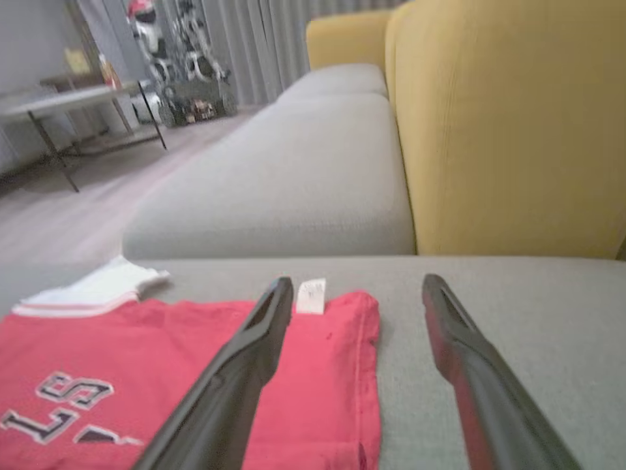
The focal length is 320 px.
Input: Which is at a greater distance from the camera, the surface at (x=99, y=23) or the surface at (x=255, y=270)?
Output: Looks like the surface at (x=99, y=23).
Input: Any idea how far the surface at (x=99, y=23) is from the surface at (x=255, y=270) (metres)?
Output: 4.03 m
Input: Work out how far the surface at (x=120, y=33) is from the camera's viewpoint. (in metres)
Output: It's 3.50 m away.
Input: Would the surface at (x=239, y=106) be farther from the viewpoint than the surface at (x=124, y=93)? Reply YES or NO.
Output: YES
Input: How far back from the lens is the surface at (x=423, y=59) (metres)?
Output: 0.47 m, roughly.
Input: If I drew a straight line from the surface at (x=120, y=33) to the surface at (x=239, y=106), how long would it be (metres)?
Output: Around 1.29 m.
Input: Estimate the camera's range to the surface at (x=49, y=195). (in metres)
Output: I'd estimate 2.01 m.
